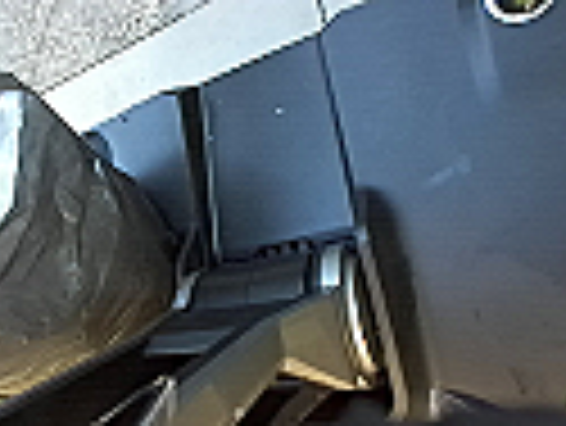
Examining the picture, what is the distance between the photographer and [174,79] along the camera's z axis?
0.800m

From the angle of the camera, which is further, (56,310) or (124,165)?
(124,165)

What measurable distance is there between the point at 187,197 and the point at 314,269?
0.717 ft

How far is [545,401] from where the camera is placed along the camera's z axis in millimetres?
360

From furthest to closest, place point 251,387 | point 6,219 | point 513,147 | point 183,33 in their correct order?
point 183,33, point 513,147, point 6,219, point 251,387

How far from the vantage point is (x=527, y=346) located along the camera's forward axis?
0.367 m

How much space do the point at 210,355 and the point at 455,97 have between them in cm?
32.1

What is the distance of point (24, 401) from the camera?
0.639 feet

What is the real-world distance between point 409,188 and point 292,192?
5.13 inches

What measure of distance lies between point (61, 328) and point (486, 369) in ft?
1.200

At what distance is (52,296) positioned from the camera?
0.316m

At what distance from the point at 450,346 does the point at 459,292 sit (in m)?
0.050

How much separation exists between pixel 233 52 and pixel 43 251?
0.557 m

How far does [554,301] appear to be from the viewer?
0.363m

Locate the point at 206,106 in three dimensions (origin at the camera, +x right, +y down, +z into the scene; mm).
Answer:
(-99, -137, 520)

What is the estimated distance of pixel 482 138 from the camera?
1.256 feet

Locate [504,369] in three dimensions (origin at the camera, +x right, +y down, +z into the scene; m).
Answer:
(0.191, 0.135, 0.371)

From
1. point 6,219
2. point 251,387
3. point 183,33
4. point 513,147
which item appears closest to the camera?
point 251,387

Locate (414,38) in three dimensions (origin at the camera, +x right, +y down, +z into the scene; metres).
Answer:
(0.124, -0.166, 0.400)

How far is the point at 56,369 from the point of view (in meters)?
0.334

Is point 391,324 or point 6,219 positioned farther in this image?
point 391,324

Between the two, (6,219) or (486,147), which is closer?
(6,219)

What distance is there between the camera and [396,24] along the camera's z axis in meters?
0.406
